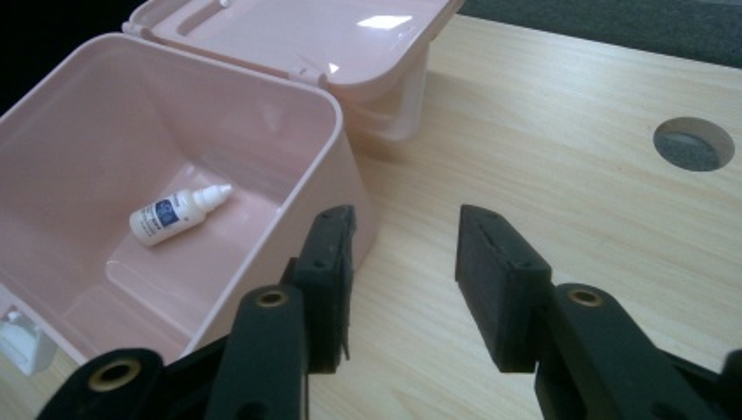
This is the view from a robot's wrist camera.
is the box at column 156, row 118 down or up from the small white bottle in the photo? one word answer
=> up
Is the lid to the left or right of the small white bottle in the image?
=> right
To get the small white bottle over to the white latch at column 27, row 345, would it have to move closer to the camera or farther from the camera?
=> closer
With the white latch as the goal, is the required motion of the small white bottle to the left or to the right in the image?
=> left
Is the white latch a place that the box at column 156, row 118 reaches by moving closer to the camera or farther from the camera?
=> closer
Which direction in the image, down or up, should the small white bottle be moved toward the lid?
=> up
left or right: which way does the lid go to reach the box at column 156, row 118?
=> left
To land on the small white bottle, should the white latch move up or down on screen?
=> up
